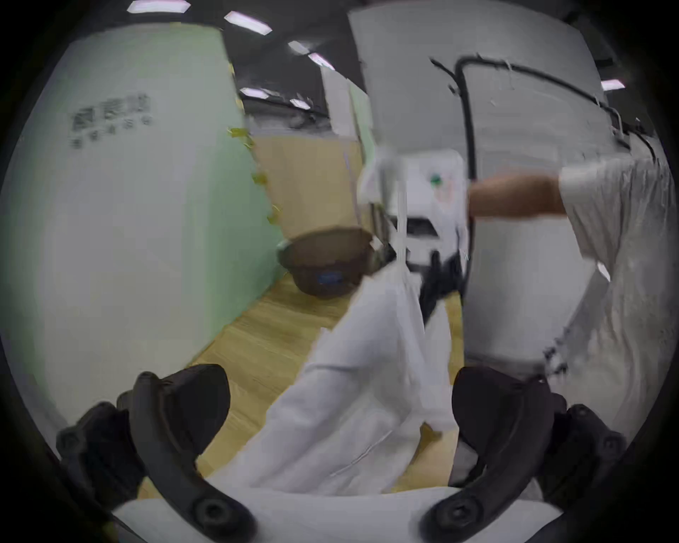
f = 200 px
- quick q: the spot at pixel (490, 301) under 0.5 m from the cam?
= No
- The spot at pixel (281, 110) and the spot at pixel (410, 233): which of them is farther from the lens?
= spot at pixel (281, 110)
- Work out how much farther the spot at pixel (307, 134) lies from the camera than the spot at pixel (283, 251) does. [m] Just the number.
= 0.318
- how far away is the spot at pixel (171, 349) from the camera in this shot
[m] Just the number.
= 0.438
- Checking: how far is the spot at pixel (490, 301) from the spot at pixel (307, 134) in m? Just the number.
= 1.456
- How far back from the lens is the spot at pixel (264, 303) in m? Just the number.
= 0.748
